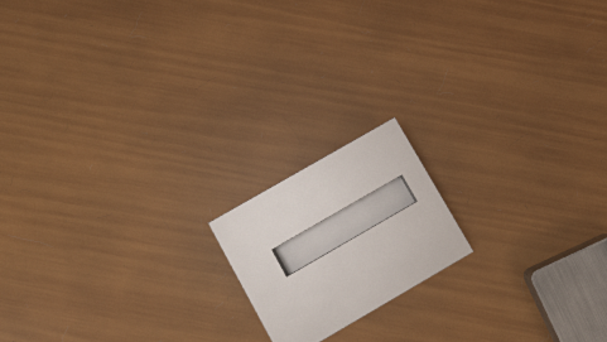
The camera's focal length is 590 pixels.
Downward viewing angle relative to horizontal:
84 deg
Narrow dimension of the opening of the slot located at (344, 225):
2.0 centimetres
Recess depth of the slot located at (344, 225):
1.7 centimetres
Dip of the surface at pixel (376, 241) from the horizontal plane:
0 deg
